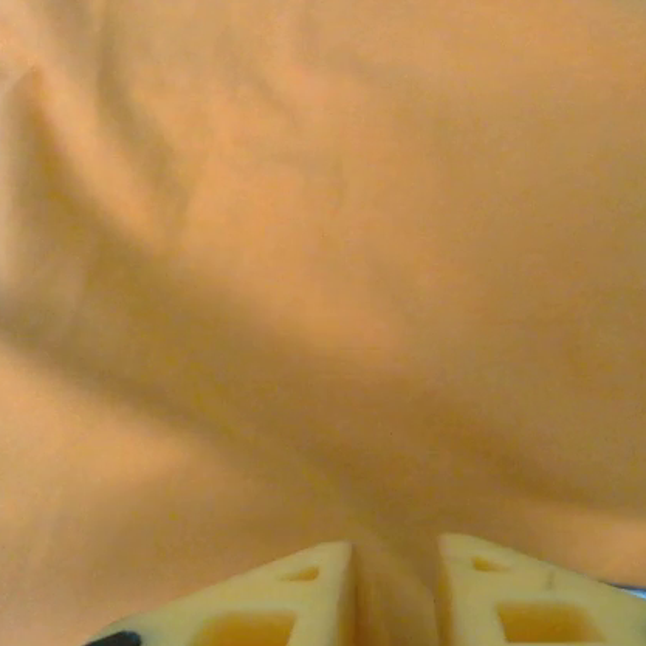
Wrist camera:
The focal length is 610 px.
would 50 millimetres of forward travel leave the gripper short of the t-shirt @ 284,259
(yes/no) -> Yes.
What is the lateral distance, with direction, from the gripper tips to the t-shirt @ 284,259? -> Left: 3.0 centimetres.
